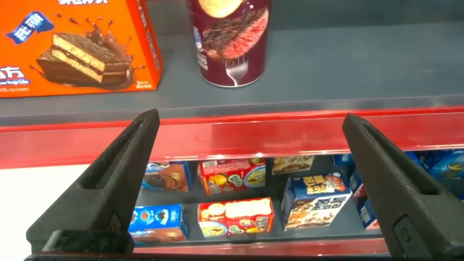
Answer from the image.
Suppose someone pokes the orange cake box near (x=80, y=46) so it slides left in the picture; does it go toward the centre or away from the centre of the frame? Away from the centre
Which way, right or left, should the robot turn its wrist to bring the orange cake box near (x=80, y=46) to the middle of the picture? Left
